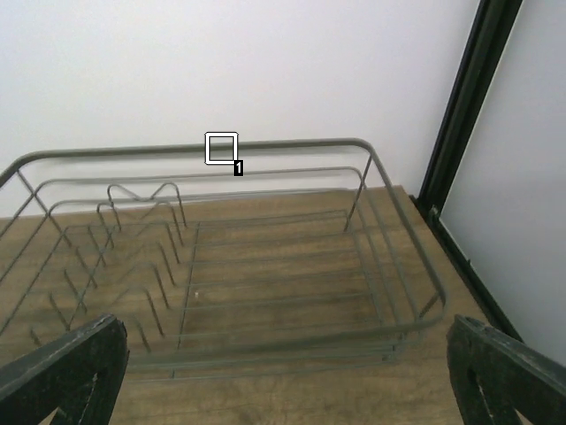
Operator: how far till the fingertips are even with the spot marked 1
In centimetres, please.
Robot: around 35.1 cm
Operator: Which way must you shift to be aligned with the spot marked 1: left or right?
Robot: left
